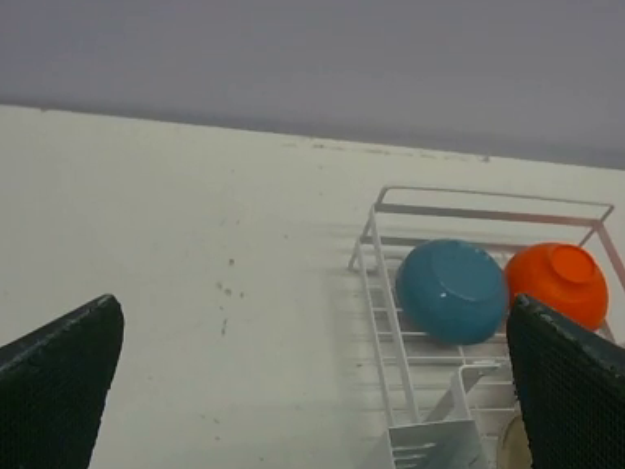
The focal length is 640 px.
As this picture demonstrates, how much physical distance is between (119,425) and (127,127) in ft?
1.192

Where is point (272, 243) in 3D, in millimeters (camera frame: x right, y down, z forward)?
(-43, 10, 693)

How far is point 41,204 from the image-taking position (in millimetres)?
663

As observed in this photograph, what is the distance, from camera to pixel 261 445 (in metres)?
0.551

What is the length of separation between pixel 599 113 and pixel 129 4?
0.618 m

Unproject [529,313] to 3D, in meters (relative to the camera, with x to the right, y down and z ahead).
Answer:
(0.047, 0.017, 0.134)

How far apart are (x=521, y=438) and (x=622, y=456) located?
205 millimetres

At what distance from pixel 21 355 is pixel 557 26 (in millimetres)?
761

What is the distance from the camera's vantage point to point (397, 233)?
0.738 metres

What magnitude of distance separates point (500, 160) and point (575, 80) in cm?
14.0

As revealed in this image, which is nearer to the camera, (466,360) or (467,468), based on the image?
(467,468)

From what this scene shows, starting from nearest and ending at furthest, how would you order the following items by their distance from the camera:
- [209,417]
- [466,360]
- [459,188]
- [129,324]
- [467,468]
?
[467,468], [209,417], [129,324], [466,360], [459,188]

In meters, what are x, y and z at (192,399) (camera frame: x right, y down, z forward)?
(-0.105, 0.145, 0.564)

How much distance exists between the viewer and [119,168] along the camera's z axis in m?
0.715

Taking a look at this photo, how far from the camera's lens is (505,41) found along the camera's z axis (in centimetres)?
74.4

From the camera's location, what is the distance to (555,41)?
0.750 meters

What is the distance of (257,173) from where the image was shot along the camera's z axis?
2.471 ft

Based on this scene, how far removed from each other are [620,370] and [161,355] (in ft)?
1.740

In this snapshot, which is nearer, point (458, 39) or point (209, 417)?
point (209, 417)

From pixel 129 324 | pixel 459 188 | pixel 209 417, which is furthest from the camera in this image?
pixel 459 188

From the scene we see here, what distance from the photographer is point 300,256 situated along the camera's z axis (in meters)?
0.689

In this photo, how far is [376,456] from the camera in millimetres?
322
